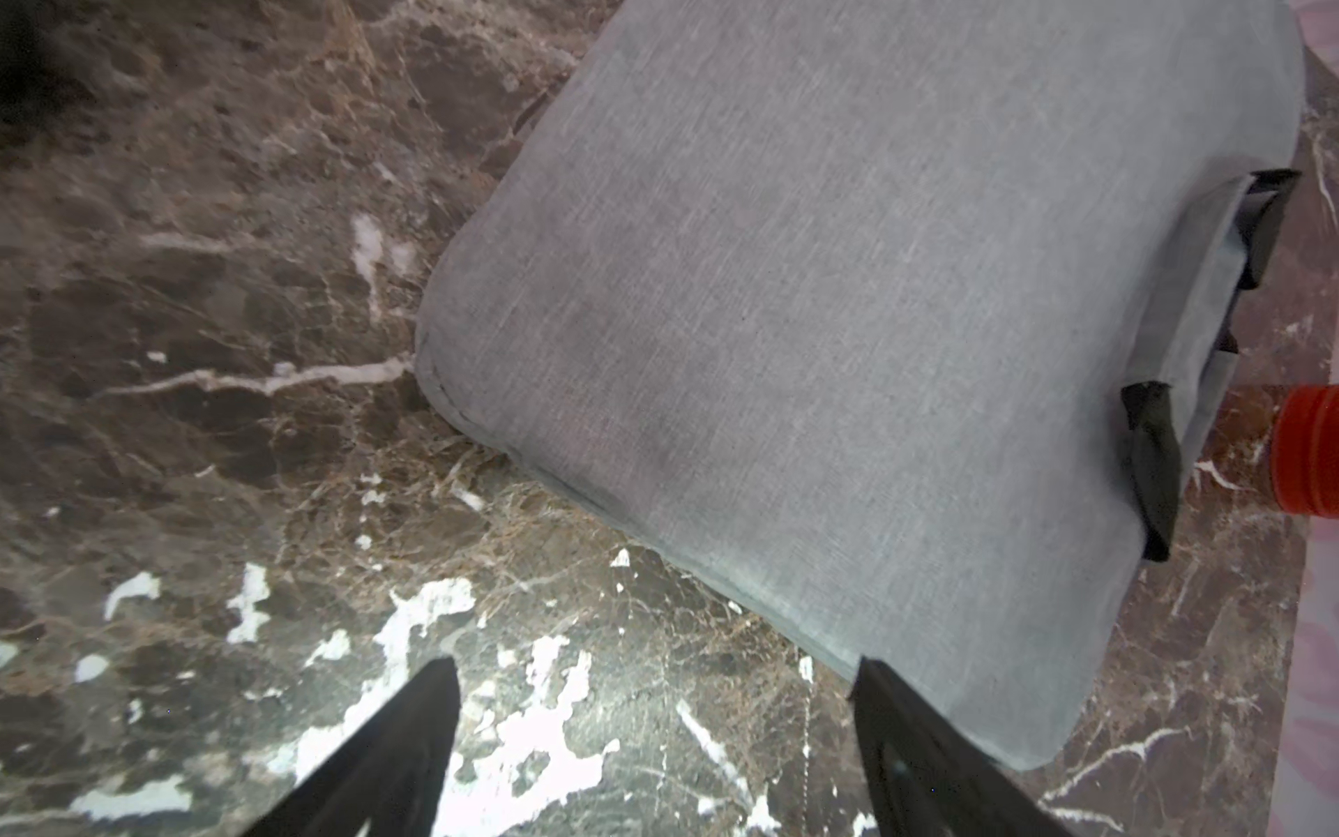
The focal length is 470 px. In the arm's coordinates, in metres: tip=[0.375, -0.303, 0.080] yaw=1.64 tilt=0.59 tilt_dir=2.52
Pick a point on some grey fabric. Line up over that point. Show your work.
Grey fabric: at (783, 309)
Where the gripper would land: (577, 574)
Offset right in the image ≈ 0.060 m
Offset up in the image ≈ 0.081 m
Image right, in the arm's axes = (cos(yaw), sin(yaw)) = (cos(1.64), sin(1.64)) = (-0.069, 0.998)
Image up, in the arm's axes = (-sin(yaw), cos(yaw)) = (-0.998, -0.069)
Move = offset right × image right + offset up × image up = 0.060 × (-0.069, 0.998) + 0.081 × (-0.998, -0.069) = (-0.085, 0.054) m
Target = tip + move = (0.375, -0.303) + (-0.085, 0.054) = (0.290, -0.249) m
Distance to move = √((-0.085)² + 0.054²) = 0.101 m
Already lined up (within 0.02 m)? 0.101 ≥ 0.02, so no
